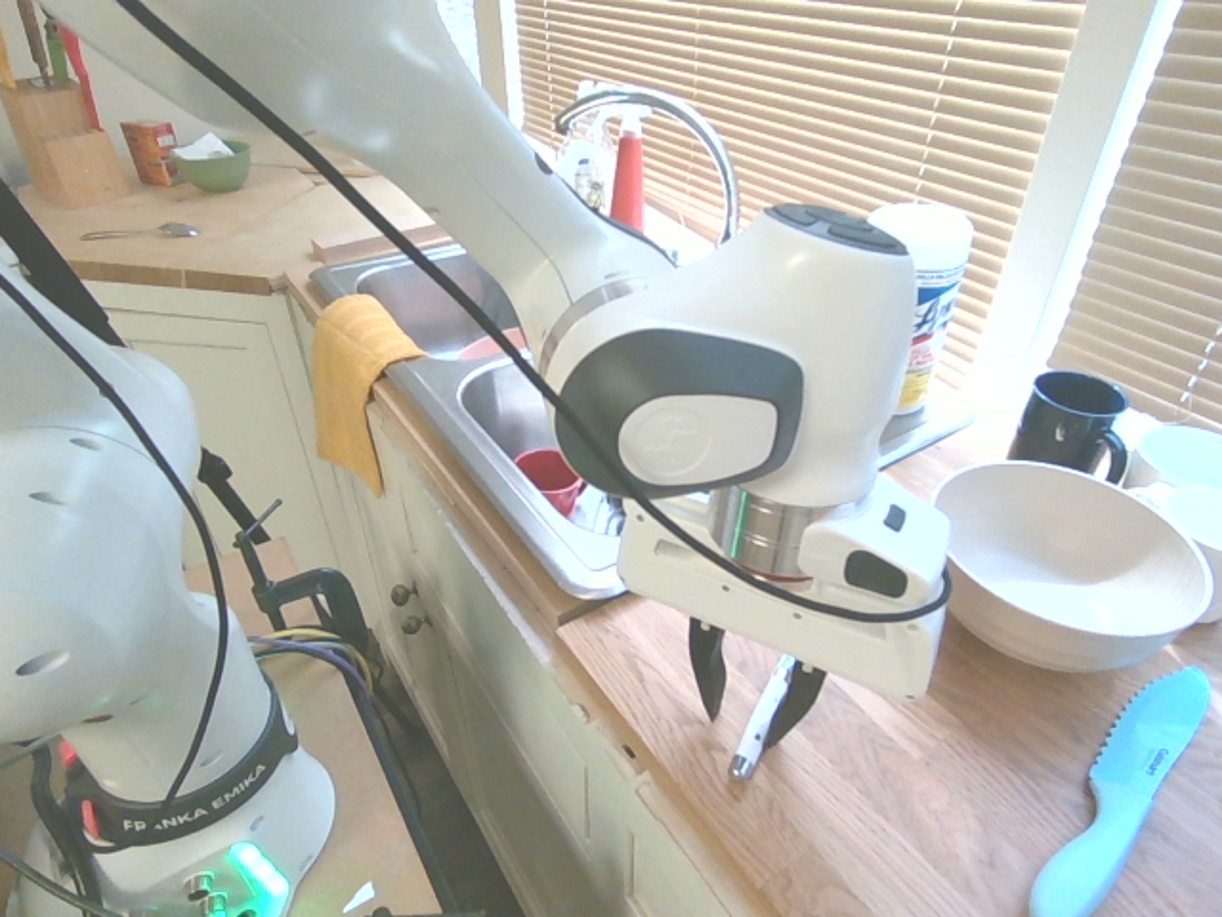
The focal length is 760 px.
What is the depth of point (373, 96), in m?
0.288
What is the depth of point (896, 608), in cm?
38.7
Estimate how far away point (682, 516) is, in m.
0.446
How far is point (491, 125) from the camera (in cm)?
35.5
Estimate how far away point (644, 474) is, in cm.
33.0
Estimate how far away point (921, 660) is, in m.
0.398
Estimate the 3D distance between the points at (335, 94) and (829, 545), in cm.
29.0
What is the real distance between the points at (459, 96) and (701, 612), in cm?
31.6
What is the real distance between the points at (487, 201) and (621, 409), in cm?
13.9
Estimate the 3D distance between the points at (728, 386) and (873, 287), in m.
0.076
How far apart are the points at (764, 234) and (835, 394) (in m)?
0.077
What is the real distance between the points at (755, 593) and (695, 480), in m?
0.137
